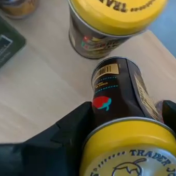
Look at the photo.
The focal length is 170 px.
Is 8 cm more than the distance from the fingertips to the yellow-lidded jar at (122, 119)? yep
